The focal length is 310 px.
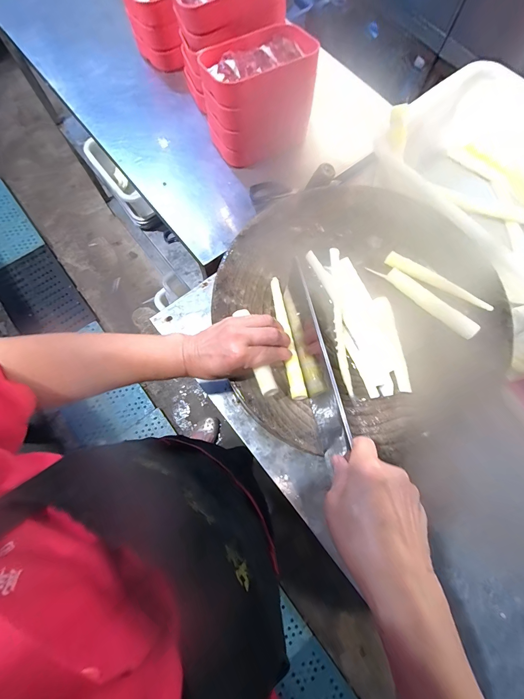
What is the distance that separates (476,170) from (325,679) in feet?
4.960

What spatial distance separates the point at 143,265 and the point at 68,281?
361mm

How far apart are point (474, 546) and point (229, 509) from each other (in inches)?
14.93

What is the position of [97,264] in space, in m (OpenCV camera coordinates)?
(-0.781, -0.403, 1.452)

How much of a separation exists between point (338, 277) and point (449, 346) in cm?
17.7

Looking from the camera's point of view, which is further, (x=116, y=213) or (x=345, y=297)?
(x=116, y=213)

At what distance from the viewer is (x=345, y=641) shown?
101.2 centimetres

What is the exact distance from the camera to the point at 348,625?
102.4 cm

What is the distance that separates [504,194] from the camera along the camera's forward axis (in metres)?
0.587

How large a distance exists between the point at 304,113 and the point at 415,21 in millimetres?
1054

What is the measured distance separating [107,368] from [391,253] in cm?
40.0

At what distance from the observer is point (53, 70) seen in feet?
2.197

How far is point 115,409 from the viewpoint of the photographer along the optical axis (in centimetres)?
125.5

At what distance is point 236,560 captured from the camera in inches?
10.66

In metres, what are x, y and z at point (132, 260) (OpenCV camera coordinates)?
(-0.610, -0.419, 1.439)

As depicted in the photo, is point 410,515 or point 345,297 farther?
point 345,297

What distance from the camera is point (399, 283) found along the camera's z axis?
43.0 centimetres

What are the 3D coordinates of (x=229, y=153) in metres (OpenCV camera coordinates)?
(-0.061, -0.373, 0.582)

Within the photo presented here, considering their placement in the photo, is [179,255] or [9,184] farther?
[9,184]

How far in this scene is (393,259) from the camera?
43.4 cm

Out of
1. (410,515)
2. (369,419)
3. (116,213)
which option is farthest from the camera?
(116,213)

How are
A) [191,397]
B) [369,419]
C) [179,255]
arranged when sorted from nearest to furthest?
1. [369,419]
2. [179,255]
3. [191,397]

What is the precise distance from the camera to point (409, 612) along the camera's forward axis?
18.9 cm
